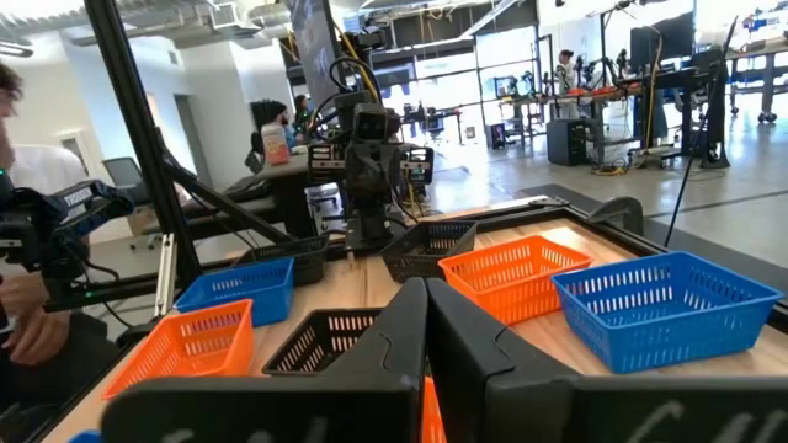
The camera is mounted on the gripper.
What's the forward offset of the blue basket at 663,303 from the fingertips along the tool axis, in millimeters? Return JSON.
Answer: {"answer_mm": 282}
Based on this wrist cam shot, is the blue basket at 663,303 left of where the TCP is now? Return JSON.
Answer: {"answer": false}
